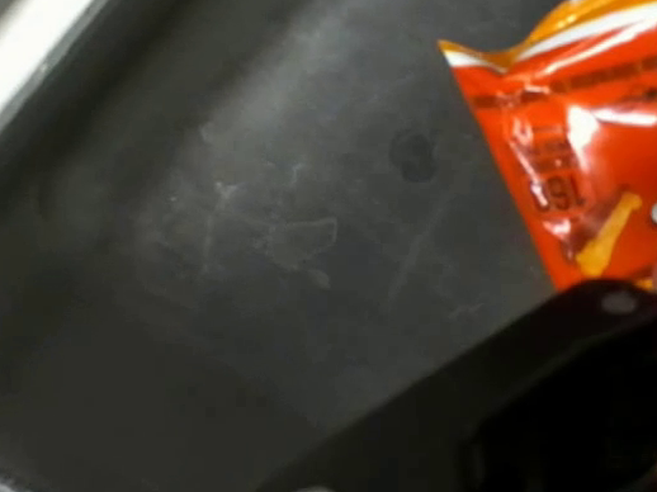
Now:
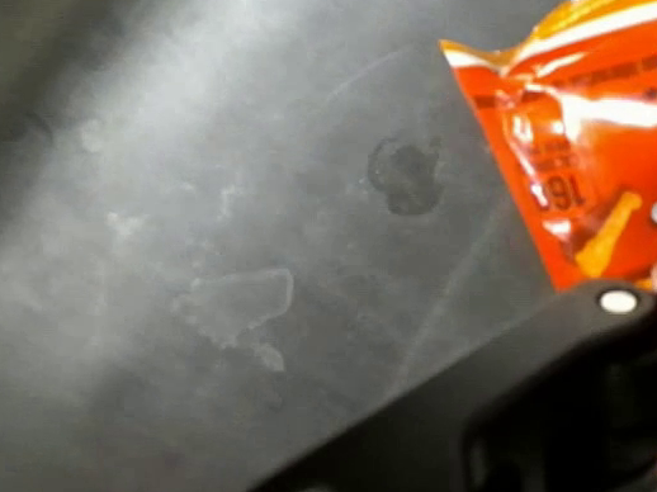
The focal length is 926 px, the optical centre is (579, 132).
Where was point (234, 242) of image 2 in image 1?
[299, 200]
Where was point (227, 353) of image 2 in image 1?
[291, 275]
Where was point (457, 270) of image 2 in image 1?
[446, 216]
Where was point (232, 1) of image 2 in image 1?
[304, 46]
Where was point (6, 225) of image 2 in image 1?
[151, 191]
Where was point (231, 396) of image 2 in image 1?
[294, 304]
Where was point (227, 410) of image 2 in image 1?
[291, 313]
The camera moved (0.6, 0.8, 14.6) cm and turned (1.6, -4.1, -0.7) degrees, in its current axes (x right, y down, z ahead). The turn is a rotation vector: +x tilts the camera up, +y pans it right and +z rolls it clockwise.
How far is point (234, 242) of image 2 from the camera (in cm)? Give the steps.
In image 1: (299, 200)
Lens distortion: small
Without the rotation = (299, 200) rotated by (-1.6, 4.1, 0.7) degrees = (368, 222)
Disparity in x = 368 - 234 = 134 px
Pixels from centre = 368 - 579 = -211 px
Depth = (focal length · move right - pixels from centre · move ahead) / disparity = (926 · 0.6 - (-211) · 14.6) / 134 = (555.6 - (-3080.6)) / 134 = 3636.2 / 134 = 27.1 cm
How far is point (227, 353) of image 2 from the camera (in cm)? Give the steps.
In image 1: (291, 275)
Lens distortion: small
Without the rotation = (291, 275) rotated by (-1.6, 4.1, 0.7) degrees = (359, 295)
Disparity in x = 359 - 227 = 132 px
Pixels from centre = 359 - 579 = -220 px
Depth = (focal length · move right - pixels from centre · move ahead) / disparity = (926 · 0.6 - (-220) · 14.6) / 132 = (555.6 - (-3212)) / 132 = 3767.6 / 132 = 28.5 cm
